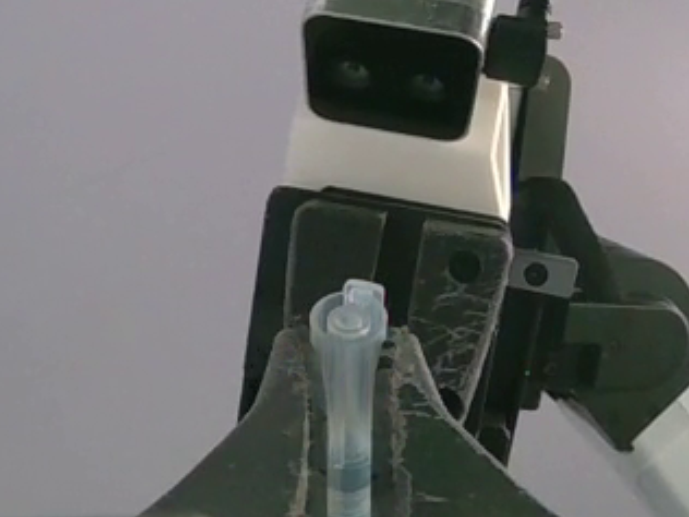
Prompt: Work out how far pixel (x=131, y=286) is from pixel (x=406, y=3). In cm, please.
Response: About 64.4 cm, straight-line.

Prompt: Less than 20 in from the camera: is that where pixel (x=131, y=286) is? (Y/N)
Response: N.

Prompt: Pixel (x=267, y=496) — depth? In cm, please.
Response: Estimated at 8.4 cm.

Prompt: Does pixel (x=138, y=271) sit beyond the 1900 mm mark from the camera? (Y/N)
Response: N.

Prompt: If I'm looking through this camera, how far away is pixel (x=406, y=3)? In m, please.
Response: About 0.210 m.

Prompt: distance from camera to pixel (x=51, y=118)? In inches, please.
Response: About 32.6 in from the camera.

